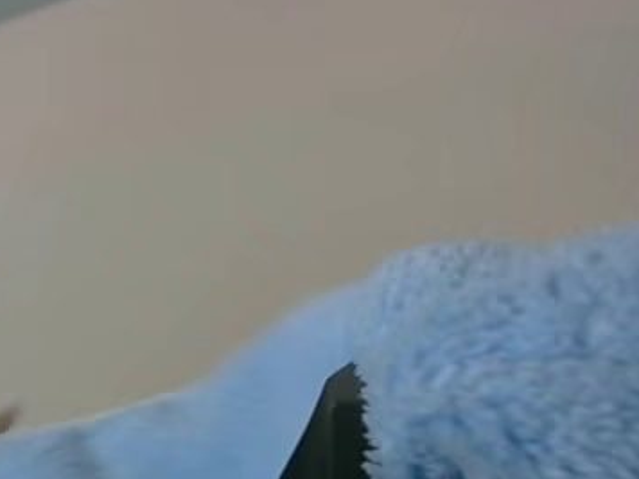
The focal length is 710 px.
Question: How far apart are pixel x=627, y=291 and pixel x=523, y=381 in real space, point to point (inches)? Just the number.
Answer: 0.5

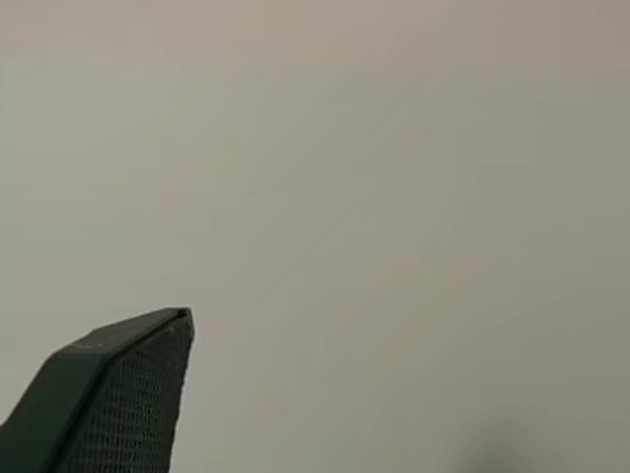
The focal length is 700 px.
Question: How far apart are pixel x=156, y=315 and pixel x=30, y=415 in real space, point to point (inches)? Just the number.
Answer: 1.2

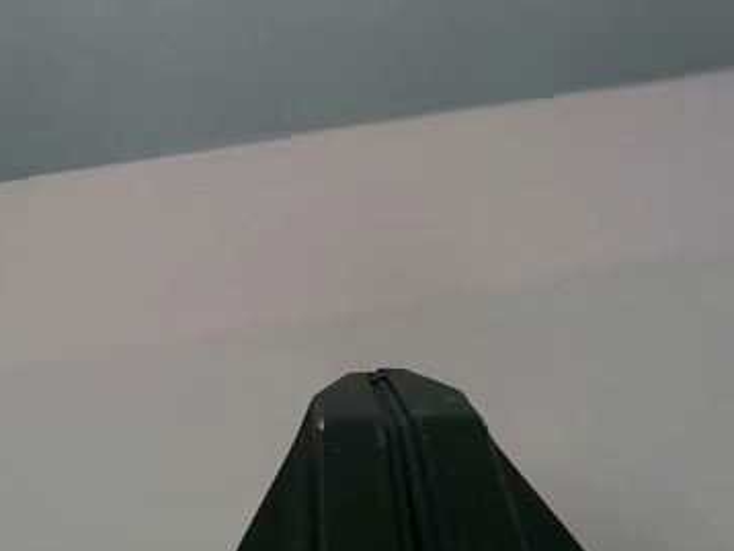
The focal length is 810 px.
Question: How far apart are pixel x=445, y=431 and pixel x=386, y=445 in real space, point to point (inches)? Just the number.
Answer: 0.2

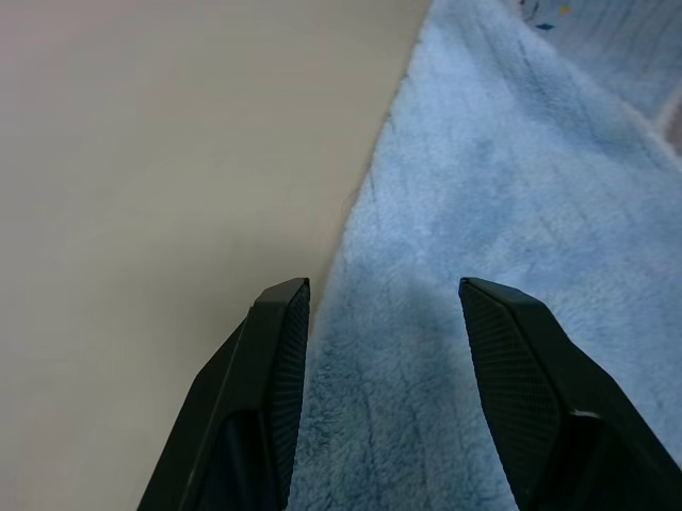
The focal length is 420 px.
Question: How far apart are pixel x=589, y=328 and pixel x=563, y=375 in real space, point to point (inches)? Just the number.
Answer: 2.5

